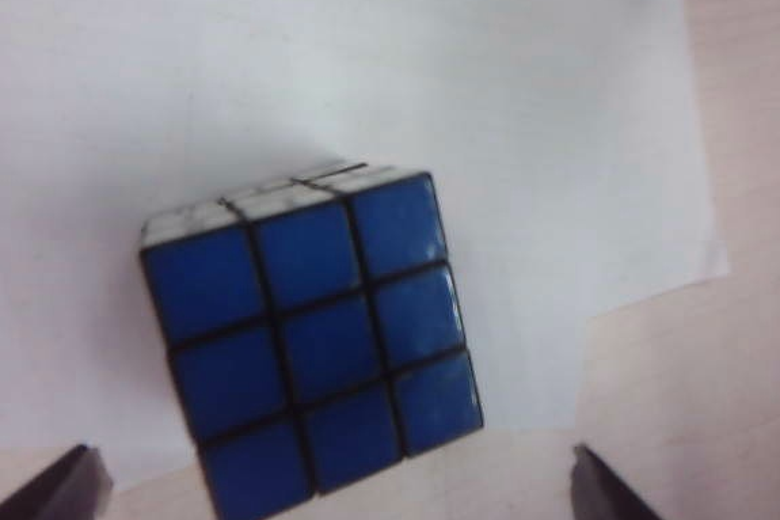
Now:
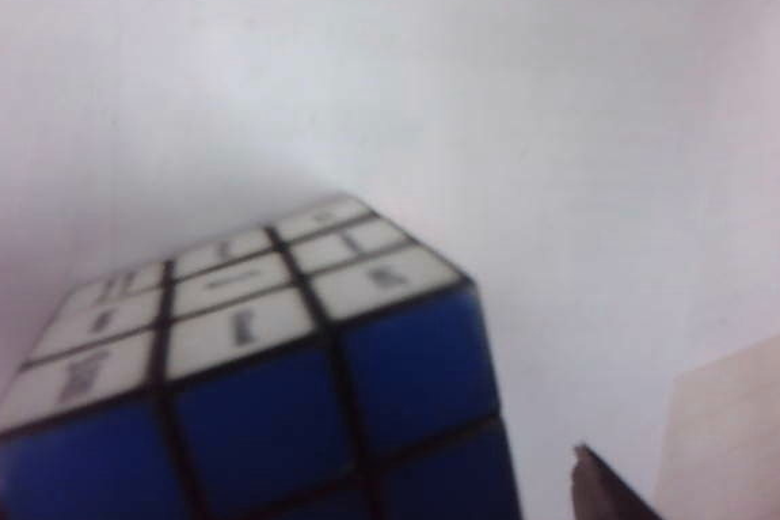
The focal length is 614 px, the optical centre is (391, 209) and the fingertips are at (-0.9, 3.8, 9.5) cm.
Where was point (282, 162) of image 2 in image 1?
[302, 133]
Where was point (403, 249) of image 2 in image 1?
[386, 170]
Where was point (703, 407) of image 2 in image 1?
[612, 343]
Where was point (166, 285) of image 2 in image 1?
[225, 204]
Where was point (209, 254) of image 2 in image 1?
[251, 190]
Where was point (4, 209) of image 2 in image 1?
[113, 148]
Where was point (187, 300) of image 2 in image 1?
[246, 202]
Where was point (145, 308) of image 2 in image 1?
[216, 211]
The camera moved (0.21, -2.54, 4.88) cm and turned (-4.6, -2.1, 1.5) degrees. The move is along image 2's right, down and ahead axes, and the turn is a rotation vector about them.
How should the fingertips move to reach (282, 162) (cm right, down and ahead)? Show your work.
Match in image 1: (302, 133)
Lens distortion: small
Corrected for the turn = (302, 133) rotated by (4.6, 2.1, -1.5) degrees = (321, 85)
Disparity in y = 85 - 162 = -77 px
Pixels from centre = 85 - 209 = -124 px
Depth = (focal length * move down - pixels from centre * move ahead) / disparity = (614 * (-2.54) - (-124) * 4.88) / (-77) = (-1559.56 - (-605.12)) / (-77) = -954.44 / (-77) = 12.4 cm
Right of the camera = (x - centre x) * depth / focal length = (282 - 391) * 12.4 / 614 = -2.2 cm
Down from the camera = (y - centre y) * depth / focal length = (162 - 209) * 12.4 / 614 = -0.9 cm
From the fingertips = (right, down, depth) - fingertips = (-2.2, -0.9, 12.4) - (-0.9, 3.8, 9.5) = (-1.3, -4.7, 2.9) cm
Between the fingers? no
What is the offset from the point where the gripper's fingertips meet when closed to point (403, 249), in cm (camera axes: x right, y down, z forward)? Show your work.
Match in image 1: (386, 170)
Lens distortion: small
Corrected for the turn = (386, 170) rotated by (4.6, 2.1, -1.5) degrees = (407, 120)
Disparity in y = 120 - 249 = -129 px
Pixels from centre = 120 - 209 = -89 px
Depth = (focal length * move down - pixels from centre * move ahead) / disparity = (614 * (-2.54) - (-89) * 4.88) / (-129) = (-1559.56 - (-434.32)) / (-129) = -1125.24 / (-129) = 8.7 cm
Right of the camera = (x - centre x) * depth / focal length = (403 - 391) * 8.7 / 614 = 0.2 cm
Down from the camera = (y - centre y) * depth / focal length = (249 - 209) * 8.7 / 614 = 0.6 cm
From the fingertips = (right, down, depth) - fingertips = (0.2, 0.6, 8.7) - (-0.9, 3.8, 9.5) = (1.1, -3.2, -0.8) cm
Between the fingers? no
